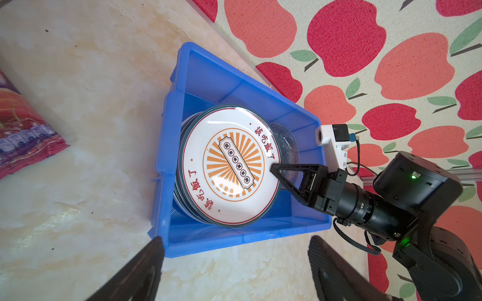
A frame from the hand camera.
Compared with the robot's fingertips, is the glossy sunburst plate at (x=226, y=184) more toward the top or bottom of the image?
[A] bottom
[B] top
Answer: B
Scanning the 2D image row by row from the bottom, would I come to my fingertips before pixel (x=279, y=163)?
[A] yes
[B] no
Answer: A
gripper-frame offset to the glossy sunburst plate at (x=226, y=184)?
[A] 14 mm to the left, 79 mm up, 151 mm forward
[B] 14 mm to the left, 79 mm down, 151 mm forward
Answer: B
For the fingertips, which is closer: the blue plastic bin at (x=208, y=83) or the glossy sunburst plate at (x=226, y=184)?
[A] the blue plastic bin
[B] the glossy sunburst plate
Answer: B
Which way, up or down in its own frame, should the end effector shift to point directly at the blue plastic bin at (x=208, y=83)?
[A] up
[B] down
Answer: A
